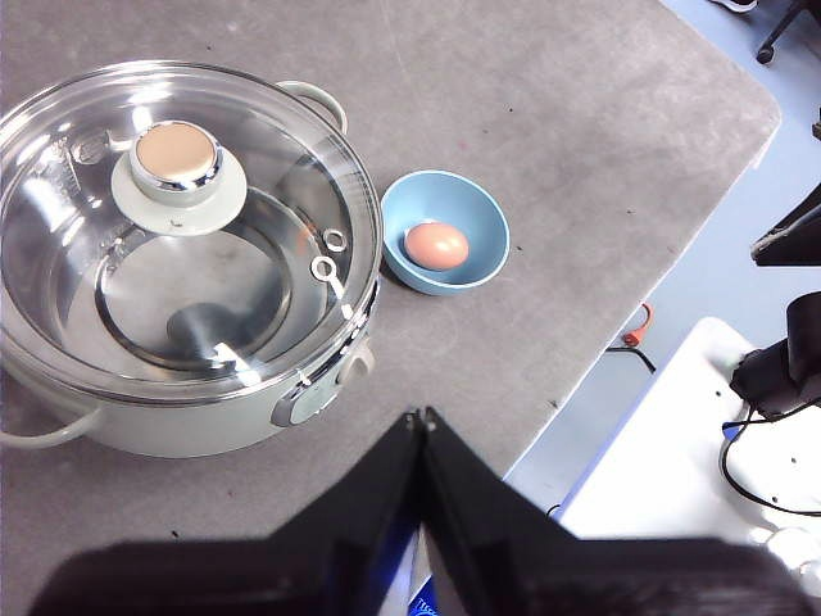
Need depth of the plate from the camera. Approximately 532 mm.
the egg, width Approximately 58 mm.
